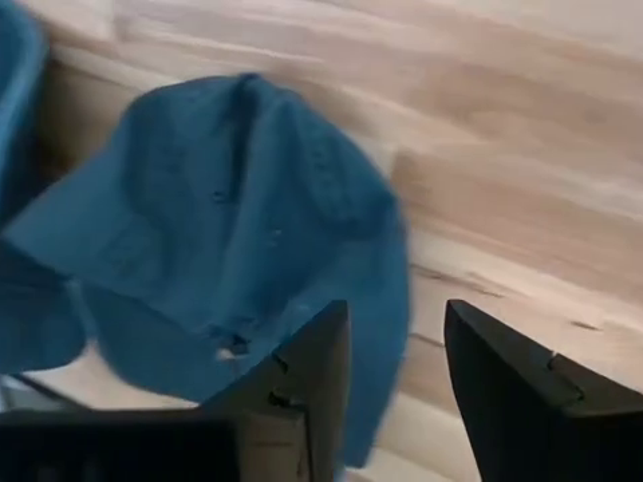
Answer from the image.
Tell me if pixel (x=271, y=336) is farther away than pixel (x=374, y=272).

Yes

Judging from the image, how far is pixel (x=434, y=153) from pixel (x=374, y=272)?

5.5 centimetres

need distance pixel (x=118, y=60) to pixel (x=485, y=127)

17.4 centimetres

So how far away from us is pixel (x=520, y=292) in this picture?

17.3 centimetres

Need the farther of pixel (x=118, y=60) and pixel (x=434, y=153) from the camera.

Pixel (x=118, y=60)

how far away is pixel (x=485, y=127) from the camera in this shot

15.1 centimetres

